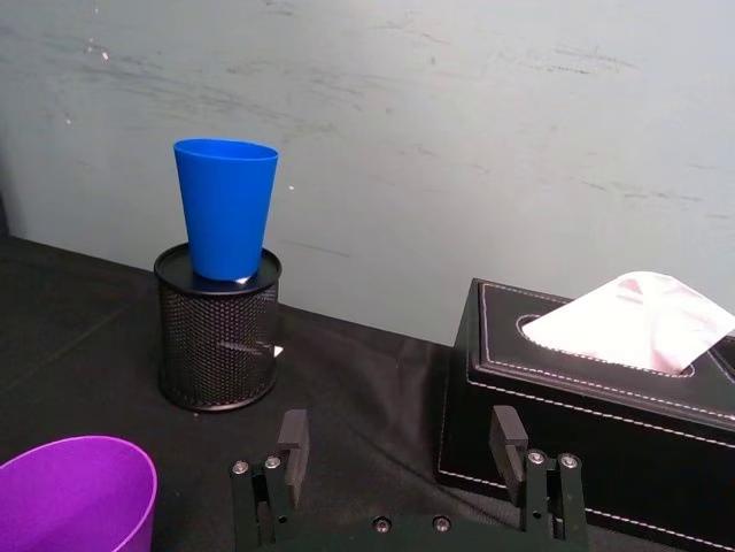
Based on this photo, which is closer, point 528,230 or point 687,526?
point 687,526

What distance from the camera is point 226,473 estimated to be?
0.904ft

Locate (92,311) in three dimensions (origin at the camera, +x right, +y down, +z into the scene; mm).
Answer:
(-248, 31, 406)

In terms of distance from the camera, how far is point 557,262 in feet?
2.118

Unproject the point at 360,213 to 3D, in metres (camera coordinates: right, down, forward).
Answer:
(-0.010, -0.097, 0.690)

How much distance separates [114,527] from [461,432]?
187 mm

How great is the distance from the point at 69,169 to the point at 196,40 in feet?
1.154

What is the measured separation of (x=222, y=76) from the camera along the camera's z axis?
66.0cm

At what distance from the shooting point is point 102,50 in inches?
27.23

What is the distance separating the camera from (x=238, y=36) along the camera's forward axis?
632 mm

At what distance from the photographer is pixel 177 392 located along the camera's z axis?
1.047ft

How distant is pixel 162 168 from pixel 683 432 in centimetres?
76.6

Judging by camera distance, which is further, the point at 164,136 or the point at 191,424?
the point at 164,136

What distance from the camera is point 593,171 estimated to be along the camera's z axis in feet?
1.923

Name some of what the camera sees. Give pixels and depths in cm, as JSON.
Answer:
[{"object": "purple cup", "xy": [75, 496], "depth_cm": 19.5}, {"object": "blue cup", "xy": [226, 207], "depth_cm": 26.9}]

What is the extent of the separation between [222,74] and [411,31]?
0.927 feet

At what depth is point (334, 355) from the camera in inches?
15.76

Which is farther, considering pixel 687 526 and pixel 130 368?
pixel 130 368
